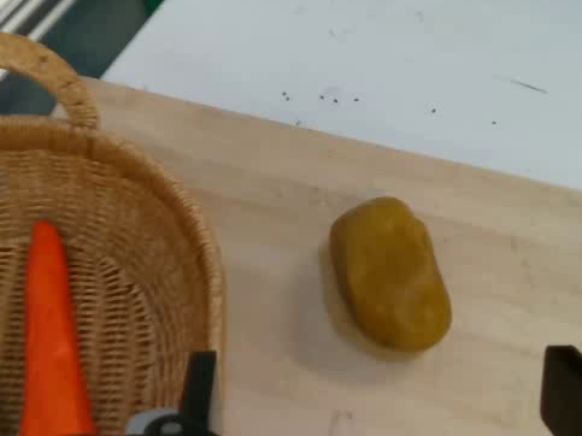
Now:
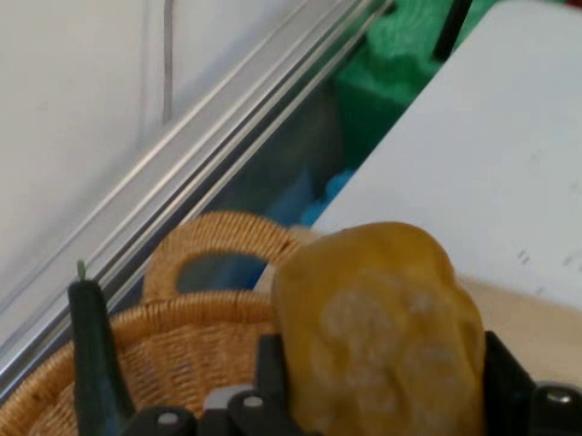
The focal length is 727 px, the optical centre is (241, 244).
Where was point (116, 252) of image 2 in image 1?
out of view
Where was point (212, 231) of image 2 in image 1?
out of view
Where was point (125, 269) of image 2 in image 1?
out of view
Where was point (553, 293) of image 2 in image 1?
[312, 123]
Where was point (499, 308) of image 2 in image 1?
[263, 136]
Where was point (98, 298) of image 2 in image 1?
out of view
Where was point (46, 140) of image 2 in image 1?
out of view
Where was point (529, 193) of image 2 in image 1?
[295, 41]
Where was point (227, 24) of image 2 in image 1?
out of view
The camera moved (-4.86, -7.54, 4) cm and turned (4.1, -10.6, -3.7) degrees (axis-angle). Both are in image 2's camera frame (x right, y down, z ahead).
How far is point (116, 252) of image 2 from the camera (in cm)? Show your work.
Same point in image 1: out of view, so can't triangulate
Depth by eye ≈ 58.2 cm
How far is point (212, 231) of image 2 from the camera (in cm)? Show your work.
Same point in image 1: out of view, so can't triangulate
Depth by eye ≈ 38.1 cm
